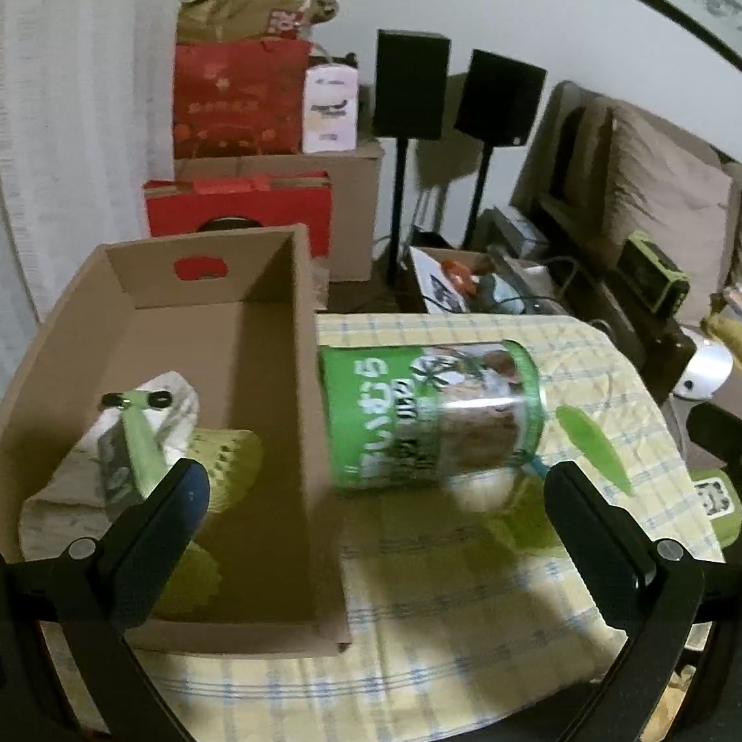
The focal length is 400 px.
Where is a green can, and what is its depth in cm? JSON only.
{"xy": [412, 414], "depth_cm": 23.2}
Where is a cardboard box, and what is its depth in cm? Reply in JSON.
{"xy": [351, 170], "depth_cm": 64.0}
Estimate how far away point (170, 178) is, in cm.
57.2
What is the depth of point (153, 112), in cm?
48.4
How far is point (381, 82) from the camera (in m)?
0.635
